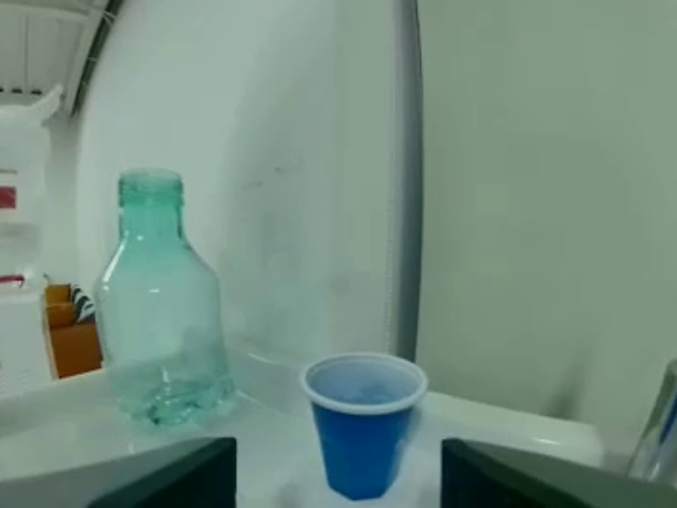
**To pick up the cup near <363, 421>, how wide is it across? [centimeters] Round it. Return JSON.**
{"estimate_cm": 6}

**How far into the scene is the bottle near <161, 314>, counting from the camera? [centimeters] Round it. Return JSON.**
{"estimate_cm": 23}

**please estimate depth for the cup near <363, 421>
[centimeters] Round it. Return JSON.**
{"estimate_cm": 14}

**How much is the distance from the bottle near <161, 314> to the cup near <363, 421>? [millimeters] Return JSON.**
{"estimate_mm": 193}

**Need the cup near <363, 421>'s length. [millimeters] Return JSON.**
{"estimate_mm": 88}

